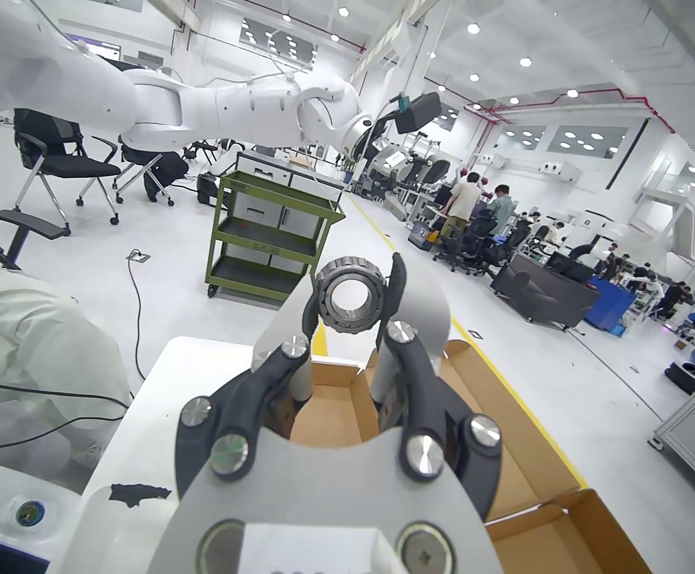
Prompt: Between the metal roller bearing at (348, 323) and the spot at (555, 200), how far is it, in metres? Leave out the unit.
Response: 6.76

Prompt: Tell me how far into the scene the metal roller bearing at (348, 323) sits, measured from the camera. Use metres. Leave out the unit.
Response: 0.13

Prompt: When you look at this photo, can you tell me which of the two, the spot at (504, 130) or the spot at (567, 45), is positioned farther away from the camera that took it?
Response: spot at (504, 130)

Prompt: Could you estimate how far the spot at (189, 76) is from the camera, in metres? Leave out the unit.
Response: 5.35

Prompt: Please tell me the depth of the spot at (555, 200) as seen from the camera. Use metres. Leave out the unit.
Response: 5.05

Prompt: In terms of distance to the camera, which is greater: the spot at (453, 533) or the spot at (219, 334)?
Response: spot at (219, 334)

Prompt: Is the separation between the spot at (475, 70) and the camera under 2 metres?
Response: no

